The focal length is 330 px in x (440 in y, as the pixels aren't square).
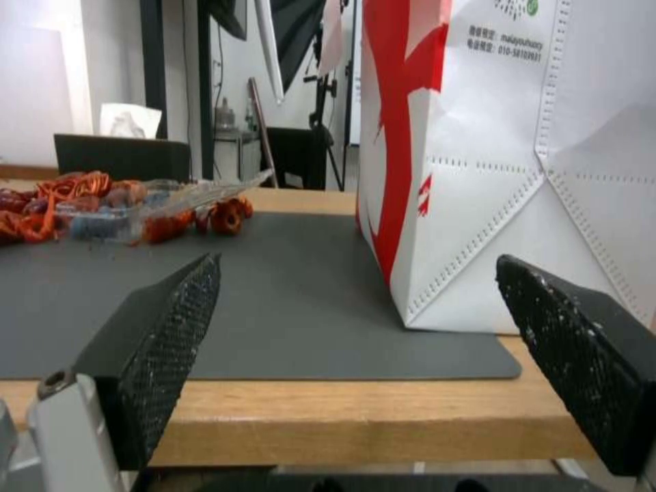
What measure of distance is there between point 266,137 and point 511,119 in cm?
236.0

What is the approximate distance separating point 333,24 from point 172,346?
30.8 centimetres

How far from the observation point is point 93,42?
759 millimetres

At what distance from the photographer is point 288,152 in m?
2.65

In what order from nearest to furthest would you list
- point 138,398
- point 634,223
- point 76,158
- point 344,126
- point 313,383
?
point 138,398, point 313,383, point 634,223, point 76,158, point 344,126

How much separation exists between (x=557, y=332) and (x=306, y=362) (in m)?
0.17

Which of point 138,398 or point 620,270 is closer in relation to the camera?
point 138,398

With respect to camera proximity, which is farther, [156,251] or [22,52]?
[22,52]

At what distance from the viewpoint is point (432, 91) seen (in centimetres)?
22.4

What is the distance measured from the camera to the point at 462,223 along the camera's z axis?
0.24 m

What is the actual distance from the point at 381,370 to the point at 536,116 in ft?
0.57

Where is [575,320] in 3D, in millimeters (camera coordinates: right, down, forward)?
(63, 14, 84)

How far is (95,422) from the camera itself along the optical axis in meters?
0.07

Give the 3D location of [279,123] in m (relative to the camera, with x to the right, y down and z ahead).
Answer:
(-0.399, -0.773, 2.738)

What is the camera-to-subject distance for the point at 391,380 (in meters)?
0.22

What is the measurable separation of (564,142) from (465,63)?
3.44 inches

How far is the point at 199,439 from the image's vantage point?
0.19 meters

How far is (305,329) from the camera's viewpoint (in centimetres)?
26.6

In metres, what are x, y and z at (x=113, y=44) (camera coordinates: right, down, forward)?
(-0.540, -0.385, 0.827)

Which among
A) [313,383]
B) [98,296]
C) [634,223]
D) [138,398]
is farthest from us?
[98,296]

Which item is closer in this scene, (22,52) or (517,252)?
(517,252)

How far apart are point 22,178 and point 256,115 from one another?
1.89 m

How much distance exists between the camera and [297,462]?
0.628 ft
